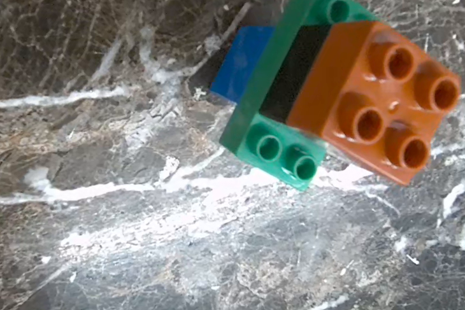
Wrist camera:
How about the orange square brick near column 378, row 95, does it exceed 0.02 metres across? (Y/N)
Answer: Y
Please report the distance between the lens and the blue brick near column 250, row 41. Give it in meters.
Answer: Approximately 0.186 metres
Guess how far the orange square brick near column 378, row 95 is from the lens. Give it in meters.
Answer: Approximately 0.112 metres
